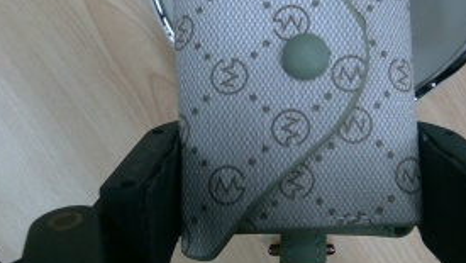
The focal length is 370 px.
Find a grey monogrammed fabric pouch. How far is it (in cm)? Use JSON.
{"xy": [294, 72], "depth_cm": 8.2}
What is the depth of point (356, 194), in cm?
8.3
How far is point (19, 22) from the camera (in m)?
0.195
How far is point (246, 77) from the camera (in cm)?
8.3
